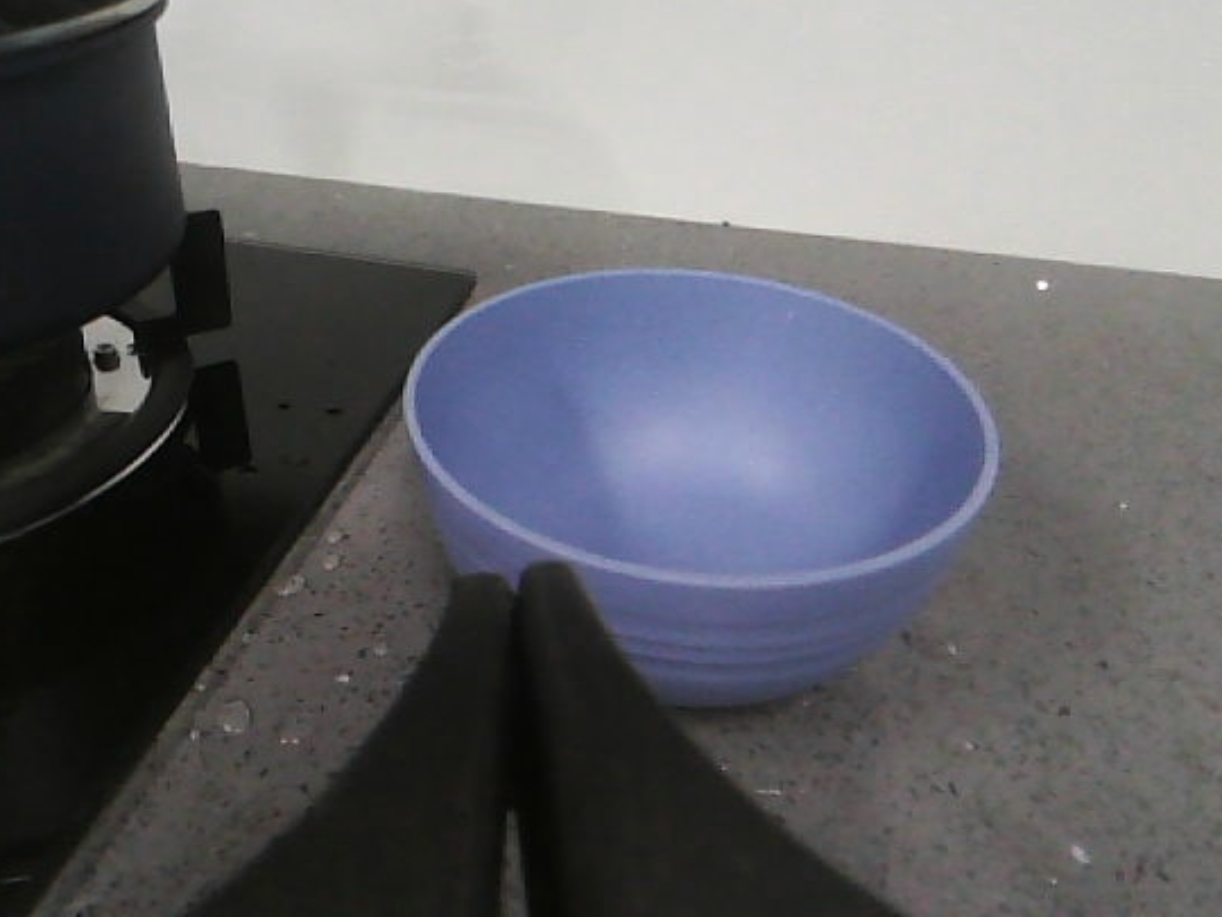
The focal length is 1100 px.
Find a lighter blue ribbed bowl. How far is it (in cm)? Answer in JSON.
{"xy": [700, 472], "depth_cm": 34.9}
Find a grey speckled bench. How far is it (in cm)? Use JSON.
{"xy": [1103, 739], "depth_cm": 28.3}
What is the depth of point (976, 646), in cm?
31.0
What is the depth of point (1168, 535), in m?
0.356
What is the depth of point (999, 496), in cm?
37.2
